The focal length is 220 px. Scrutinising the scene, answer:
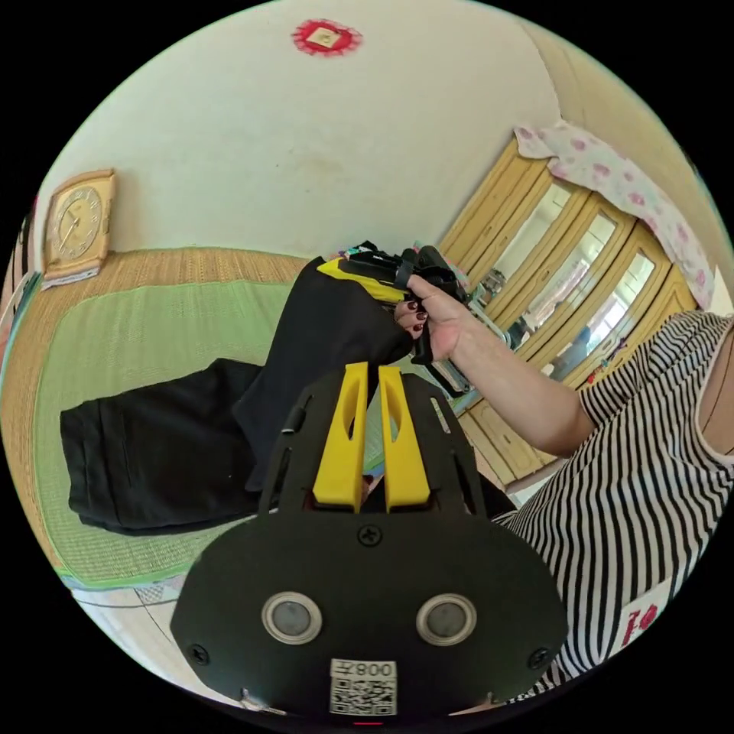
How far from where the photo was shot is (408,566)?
40 millimetres

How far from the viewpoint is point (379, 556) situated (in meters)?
0.04

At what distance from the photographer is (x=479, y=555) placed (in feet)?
0.13

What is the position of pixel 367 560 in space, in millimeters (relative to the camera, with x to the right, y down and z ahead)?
(-1, 46, 42)

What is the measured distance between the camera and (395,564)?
0.134 feet

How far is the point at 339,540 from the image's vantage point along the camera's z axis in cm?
4.6

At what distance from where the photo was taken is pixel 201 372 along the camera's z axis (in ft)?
1.41

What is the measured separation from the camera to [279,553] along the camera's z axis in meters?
0.04

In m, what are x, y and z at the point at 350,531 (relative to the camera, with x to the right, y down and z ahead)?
(-0.005, 0.042, 0.048)

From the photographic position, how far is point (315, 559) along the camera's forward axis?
0.04m

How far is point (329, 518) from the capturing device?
0.05m
